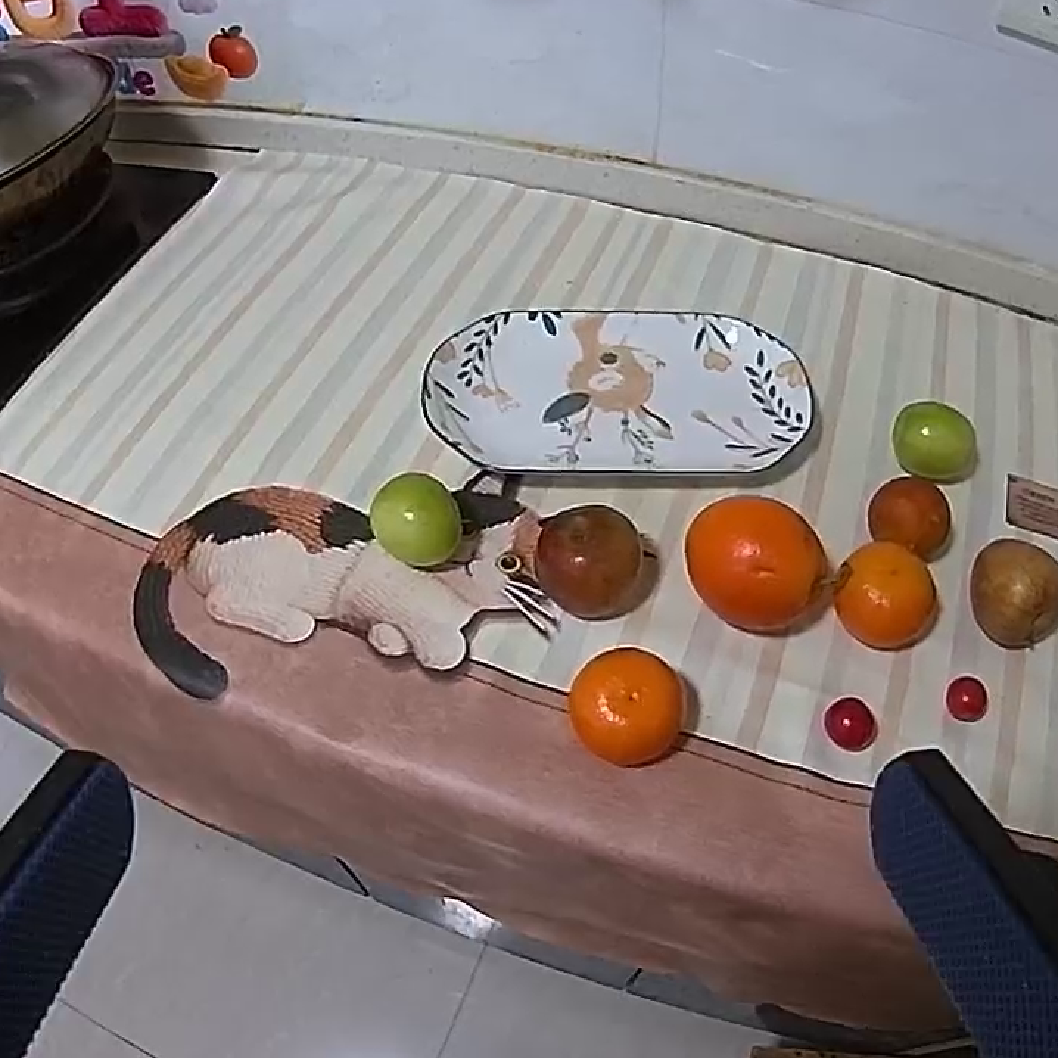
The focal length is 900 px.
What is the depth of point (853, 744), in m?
0.47
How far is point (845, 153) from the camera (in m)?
0.69
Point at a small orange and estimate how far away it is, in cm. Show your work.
Pixel: (625, 705)
Opposite edges: (626, 647), (626, 765)
Span in the image = 765 − 647 = 118 px
Actual span ≈ 6.4 cm
Depth = focal length × actual span ÷ span in the image = 900 × 6.4 ÷ 118 = 48.8 cm
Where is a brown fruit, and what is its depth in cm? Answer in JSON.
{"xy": [1018, 593], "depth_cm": 47.7}
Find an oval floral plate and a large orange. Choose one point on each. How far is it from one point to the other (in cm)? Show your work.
Oval floral plate: at (682, 392), depth ≈ 64.6 cm
Large orange: at (756, 565), depth ≈ 49.1 cm
Difference across the image ≈ 11.4 cm
Depth difference = 64.6 − 49.1 = 15.5 cm
Distance = √(difference across the image² + depth difference²) = √(11.4² + 15.5²) = 19.2 cm
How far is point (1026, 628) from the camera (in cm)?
48.3
